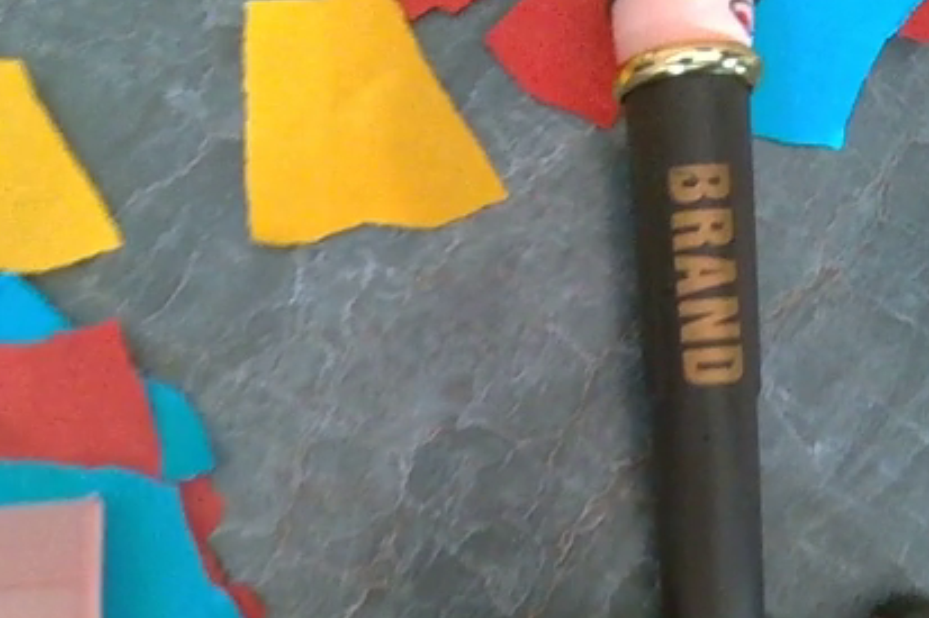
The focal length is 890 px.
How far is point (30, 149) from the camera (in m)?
0.180
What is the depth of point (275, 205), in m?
0.182
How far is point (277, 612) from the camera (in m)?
0.182
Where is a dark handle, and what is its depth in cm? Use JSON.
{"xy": [689, 120], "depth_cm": 16.4}
